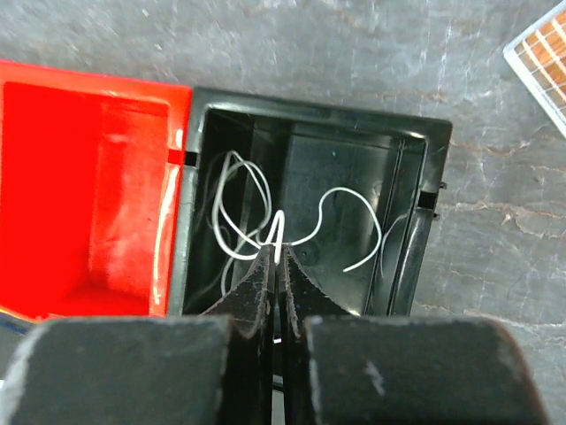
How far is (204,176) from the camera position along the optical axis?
177mm

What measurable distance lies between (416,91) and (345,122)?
93 mm

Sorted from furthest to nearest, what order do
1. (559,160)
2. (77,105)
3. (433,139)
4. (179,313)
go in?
(77,105) → (559,160) → (179,313) → (433,139)

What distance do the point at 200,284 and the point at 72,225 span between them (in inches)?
4.98

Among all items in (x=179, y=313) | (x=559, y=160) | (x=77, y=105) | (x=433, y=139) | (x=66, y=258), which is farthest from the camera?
(x=66, y=258)

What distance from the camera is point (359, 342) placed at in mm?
37

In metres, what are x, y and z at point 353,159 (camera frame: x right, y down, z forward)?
(0.047, -0.035, 0.228)

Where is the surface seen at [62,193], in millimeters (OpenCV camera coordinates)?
(-152, -14, 238)

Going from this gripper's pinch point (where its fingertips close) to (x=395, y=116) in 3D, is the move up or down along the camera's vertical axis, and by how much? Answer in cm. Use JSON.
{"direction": "up", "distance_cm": 6.0}

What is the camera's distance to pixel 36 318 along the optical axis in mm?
235

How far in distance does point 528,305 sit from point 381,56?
184 millimetres

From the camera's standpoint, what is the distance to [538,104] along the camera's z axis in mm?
204

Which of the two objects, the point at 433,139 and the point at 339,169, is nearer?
the point at 433,139

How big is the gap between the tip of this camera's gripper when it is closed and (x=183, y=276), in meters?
0.059

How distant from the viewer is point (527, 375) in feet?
0.102

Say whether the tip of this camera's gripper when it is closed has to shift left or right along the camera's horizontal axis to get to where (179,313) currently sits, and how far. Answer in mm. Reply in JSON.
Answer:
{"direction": "left", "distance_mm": 51}

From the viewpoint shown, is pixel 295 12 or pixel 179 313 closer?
pixel 179 313

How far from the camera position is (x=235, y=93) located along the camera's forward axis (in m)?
0.160

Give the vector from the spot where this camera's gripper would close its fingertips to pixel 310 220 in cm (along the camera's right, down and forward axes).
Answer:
(2.2, -1.3, 8.9)

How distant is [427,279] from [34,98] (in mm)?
267

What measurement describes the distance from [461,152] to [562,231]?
0.254ft

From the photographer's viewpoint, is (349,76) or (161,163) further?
(161,163)

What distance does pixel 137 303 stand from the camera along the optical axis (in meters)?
0.261

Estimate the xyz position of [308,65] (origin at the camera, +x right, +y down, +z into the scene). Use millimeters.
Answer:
(18, -97, 228)

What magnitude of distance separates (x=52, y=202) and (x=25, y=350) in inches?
9.44

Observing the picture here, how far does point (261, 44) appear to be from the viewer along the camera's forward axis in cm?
23.3

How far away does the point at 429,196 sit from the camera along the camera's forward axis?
14.9 cm
